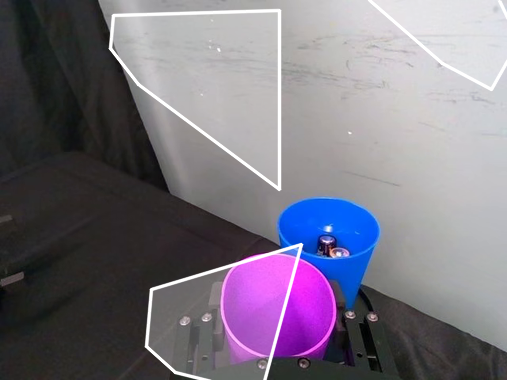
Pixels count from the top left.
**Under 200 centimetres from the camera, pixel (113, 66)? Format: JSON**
{"result": true}

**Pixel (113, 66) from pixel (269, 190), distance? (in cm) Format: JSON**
{"result_cm": 51.1}

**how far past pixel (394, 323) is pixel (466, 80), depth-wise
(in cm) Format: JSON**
{"result_cm": 12.9}

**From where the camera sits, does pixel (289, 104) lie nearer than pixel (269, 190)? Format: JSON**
{"result": true}

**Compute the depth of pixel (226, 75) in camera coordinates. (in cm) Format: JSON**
{"result_cm": 72.7}

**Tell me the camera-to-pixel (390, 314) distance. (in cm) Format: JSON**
{"result_cm": 33.2}

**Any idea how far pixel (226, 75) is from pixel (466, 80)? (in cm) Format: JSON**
{"result_cm": 47.6}

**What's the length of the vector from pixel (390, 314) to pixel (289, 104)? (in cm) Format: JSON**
{"result_cm": 45.9}

